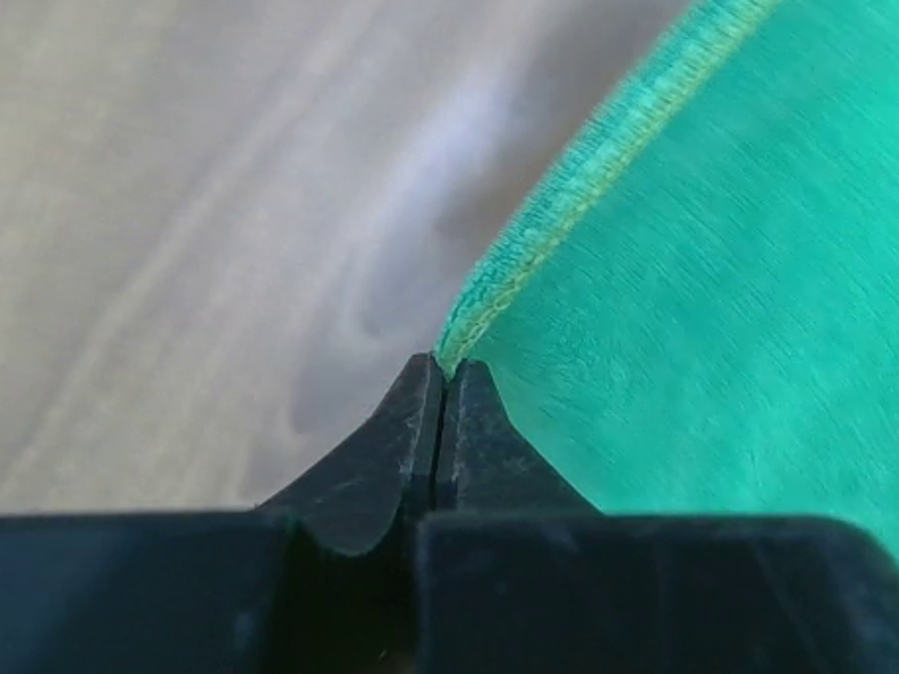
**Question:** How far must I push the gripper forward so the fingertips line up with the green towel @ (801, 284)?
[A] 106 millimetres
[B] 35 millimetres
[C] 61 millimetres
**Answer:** B

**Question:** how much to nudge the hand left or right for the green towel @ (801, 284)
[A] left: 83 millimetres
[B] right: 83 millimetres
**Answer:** B

